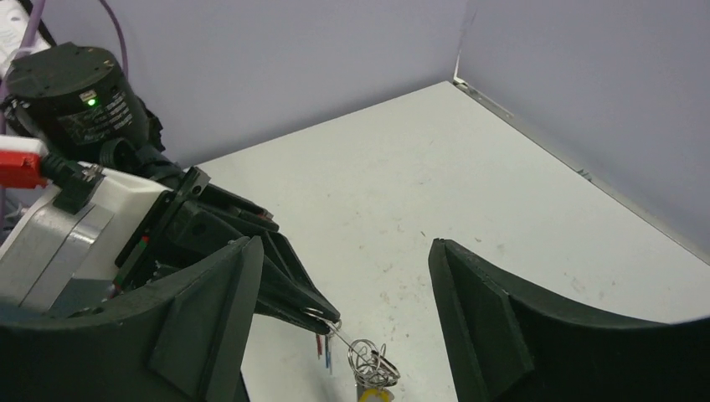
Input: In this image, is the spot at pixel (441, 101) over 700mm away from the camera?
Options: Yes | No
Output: Yes
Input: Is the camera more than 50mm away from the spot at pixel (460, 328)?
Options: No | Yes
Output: Yes
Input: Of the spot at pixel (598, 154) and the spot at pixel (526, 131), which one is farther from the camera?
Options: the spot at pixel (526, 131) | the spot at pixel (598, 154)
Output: the spot at pixel (526, 131)
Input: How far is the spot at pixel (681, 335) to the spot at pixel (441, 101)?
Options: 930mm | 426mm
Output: 930mm
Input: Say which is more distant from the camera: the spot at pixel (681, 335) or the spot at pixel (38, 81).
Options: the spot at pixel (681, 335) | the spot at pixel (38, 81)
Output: the spot at pixel (38, 81)
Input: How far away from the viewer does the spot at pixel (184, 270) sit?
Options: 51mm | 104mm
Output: 104mm
